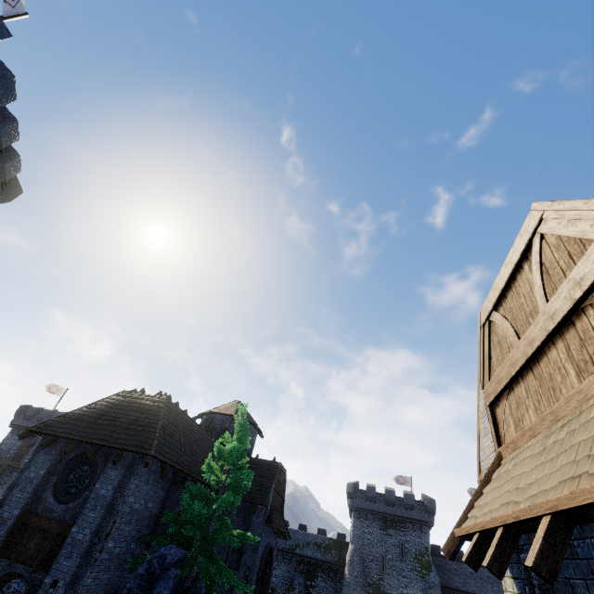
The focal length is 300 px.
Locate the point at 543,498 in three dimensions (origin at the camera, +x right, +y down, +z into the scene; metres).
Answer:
(2.64, 2.16, 3.18)

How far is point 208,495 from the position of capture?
14.3m

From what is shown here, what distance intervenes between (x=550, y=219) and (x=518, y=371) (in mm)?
2578

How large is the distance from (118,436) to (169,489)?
3919 mm

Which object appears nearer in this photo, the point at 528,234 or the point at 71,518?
the point at 528,234

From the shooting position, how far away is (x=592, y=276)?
3.56 meters

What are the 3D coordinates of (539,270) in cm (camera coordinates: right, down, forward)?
(391, -43, 478)

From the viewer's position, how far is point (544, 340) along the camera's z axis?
4469 mm

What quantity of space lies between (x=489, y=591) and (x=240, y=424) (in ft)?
145

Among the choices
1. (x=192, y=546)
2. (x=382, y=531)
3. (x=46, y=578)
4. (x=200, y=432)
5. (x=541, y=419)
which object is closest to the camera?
(x=541, y=419)

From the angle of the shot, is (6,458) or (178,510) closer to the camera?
(178,510)

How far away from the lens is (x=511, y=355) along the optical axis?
17.8 feet

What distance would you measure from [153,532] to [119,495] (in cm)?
323

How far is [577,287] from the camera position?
3.80 meters

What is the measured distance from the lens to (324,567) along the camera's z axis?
40250 mm

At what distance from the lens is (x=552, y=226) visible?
4477mm

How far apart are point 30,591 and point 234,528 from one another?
42.0ft

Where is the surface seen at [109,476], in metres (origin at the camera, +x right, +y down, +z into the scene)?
(-8.10, 7.78, 12.86)

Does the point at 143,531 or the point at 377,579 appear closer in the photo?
the point at 143,531

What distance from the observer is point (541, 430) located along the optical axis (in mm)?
4410

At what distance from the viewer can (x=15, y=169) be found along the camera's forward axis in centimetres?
1803

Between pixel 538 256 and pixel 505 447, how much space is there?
3502mm

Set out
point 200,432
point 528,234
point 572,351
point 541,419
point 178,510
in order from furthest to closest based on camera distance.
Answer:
1. point 200,432
2. point 178,510
3. point 528,234
4. point 541,419
5. point 572,351
